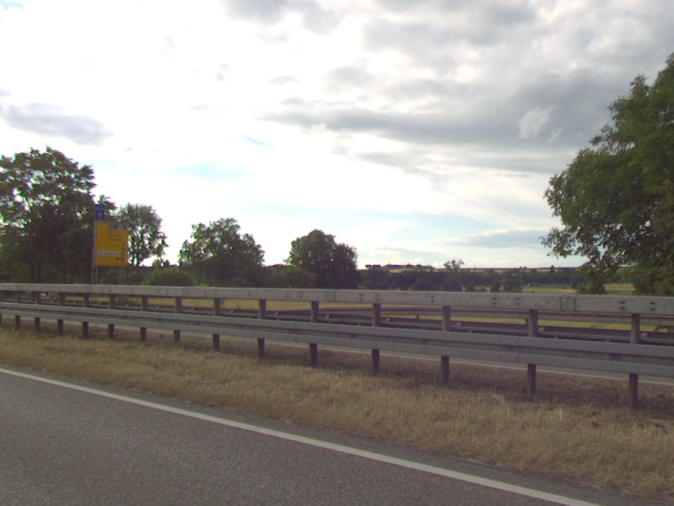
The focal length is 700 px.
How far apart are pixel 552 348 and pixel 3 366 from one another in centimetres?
845

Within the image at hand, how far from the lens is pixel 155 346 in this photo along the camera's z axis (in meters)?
14.4

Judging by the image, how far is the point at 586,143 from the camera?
26.8 m

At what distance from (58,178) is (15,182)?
262 cm

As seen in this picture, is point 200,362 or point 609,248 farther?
point 609,248

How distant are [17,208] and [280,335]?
4653 centimetres

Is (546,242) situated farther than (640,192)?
Yes

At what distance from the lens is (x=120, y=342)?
52.4 feet

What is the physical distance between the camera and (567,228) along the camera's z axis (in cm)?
2633

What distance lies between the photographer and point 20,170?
48.4 meters

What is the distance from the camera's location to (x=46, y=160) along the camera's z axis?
50817mm

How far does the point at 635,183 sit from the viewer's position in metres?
23.0

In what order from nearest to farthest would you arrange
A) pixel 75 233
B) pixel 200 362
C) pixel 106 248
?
pixel 200 362
pixel 106 248
pixel 75 233

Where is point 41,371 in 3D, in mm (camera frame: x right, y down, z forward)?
(-4330, 1696, 10605)

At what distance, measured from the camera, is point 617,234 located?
2472 centimetres

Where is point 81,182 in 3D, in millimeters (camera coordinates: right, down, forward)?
(-18042, -4851, 51072)

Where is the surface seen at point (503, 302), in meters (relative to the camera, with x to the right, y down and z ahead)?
(2.09, 0.60, 8.57)

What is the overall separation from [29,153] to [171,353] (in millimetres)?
42585

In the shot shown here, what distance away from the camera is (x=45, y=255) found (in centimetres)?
4607

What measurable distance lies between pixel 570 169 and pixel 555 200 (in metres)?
1.78

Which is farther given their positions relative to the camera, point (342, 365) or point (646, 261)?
point (646, 261)

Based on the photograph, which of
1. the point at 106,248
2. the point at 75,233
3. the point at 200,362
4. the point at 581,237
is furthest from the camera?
the point at 75,233

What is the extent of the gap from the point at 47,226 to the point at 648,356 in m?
44.4
